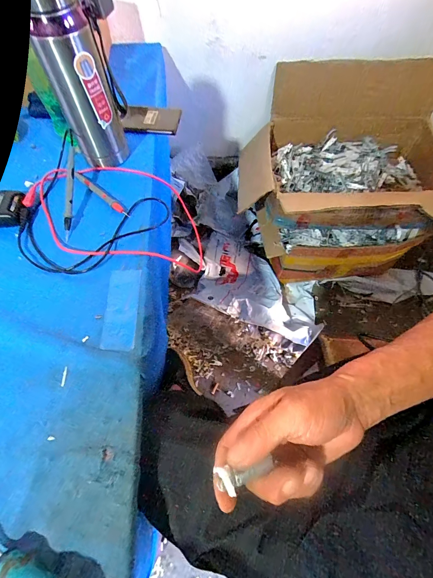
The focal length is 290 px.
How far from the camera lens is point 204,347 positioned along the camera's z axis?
1005 mm

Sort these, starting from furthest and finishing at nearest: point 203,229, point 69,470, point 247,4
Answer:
point 203,229
point 247,4
point 69,470

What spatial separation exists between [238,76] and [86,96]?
629 mm

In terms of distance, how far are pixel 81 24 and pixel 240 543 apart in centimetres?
62.0

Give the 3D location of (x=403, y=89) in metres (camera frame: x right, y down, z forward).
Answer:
(0.518, -0.552, 0.814)

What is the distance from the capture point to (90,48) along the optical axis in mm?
383

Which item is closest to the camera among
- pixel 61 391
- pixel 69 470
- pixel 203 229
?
pixel 69 470

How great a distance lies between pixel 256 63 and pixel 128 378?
34.72 inches

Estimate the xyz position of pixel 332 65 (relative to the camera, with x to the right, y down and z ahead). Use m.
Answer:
(0.311, -0.598, 0.785)

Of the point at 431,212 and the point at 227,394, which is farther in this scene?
the point at 227,394

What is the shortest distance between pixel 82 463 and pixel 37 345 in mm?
150

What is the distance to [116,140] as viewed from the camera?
1.656ft

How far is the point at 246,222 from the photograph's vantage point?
3.577 feet

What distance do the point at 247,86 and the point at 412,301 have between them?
2.948 feet

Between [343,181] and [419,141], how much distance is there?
0.32 m

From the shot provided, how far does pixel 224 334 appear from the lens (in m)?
1.00

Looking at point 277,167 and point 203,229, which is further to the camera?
point 203,229

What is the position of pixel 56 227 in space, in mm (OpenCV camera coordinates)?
(-243, -93, 445)

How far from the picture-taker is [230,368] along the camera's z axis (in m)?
0.98

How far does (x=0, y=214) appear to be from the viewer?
1.422 ft

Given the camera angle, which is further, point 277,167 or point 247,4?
point 277,167

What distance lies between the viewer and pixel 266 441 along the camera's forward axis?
0.23 meters

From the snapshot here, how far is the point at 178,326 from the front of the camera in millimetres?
1034
